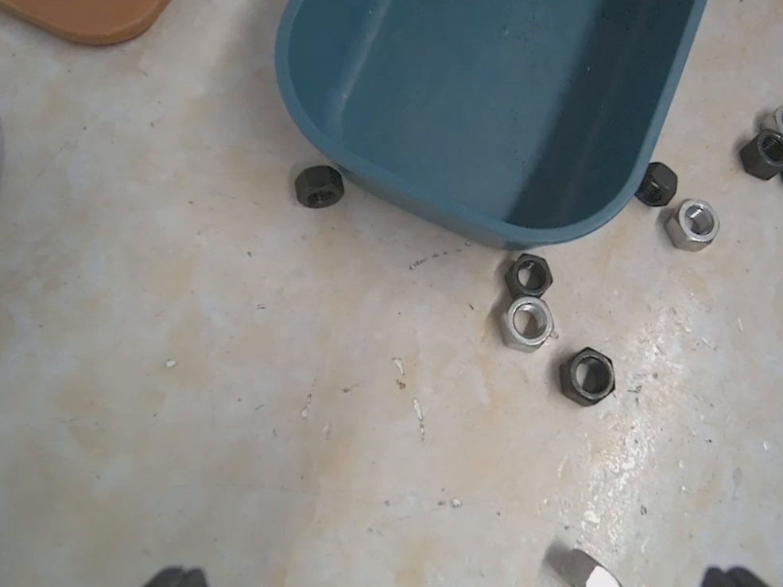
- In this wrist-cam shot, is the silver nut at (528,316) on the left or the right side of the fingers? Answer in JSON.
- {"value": "right"}
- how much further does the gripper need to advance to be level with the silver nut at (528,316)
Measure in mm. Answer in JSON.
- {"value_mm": 168}
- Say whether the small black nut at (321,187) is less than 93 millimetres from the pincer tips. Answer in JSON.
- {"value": false}
